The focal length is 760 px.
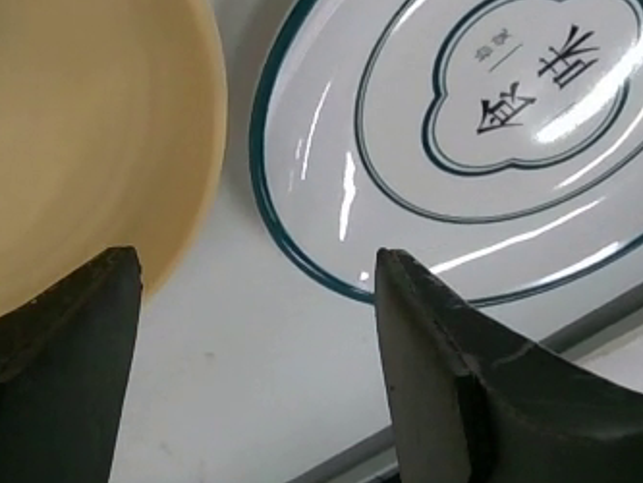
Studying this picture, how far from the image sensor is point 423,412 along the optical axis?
10.0cm

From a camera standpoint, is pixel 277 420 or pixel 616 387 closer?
pixel 616 387

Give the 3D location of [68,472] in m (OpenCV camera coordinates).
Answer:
(-0.034, 0.031, 0.103)

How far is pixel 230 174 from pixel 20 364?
0.147m

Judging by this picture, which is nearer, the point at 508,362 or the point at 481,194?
the point at 508,362

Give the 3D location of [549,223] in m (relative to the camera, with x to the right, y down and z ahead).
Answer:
(0.082, -0.007, 0.278)

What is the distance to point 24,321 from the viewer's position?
0.337ft

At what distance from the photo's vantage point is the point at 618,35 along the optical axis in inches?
8.79

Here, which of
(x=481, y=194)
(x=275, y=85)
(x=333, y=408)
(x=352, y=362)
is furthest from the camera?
(x=333, y=408)

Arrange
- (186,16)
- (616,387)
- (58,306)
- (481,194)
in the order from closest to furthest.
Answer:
(616,387) < (58,306) < (186,16) < (481,194)

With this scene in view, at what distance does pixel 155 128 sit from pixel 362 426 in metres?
0.225

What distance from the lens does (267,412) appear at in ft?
1.120

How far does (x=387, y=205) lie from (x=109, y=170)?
92 millimetres

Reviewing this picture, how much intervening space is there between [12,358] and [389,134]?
0.157 metres

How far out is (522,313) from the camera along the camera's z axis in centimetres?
33.6

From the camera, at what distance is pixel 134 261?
14.6cm

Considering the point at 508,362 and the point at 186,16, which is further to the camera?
the point at 186,16

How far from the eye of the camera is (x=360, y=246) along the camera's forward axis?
0.826 ft

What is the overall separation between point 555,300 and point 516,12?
0.161 metres

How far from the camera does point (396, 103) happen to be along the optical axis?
220mm

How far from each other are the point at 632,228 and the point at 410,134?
4.49 inches

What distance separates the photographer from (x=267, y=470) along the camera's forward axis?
0.380 meters

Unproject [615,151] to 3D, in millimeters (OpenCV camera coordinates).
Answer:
(99, -31, 260)
